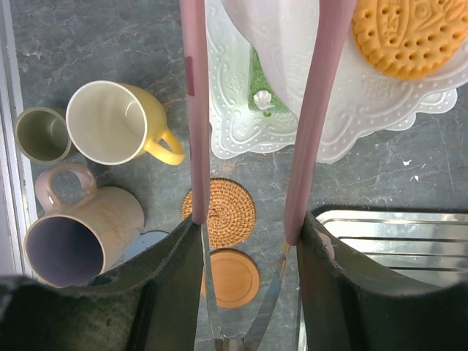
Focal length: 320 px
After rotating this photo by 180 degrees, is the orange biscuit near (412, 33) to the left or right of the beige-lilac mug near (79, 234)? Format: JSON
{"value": "left"}
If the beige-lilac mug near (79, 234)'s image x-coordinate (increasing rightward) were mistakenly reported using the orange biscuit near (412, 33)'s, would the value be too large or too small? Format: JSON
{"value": "too large"}
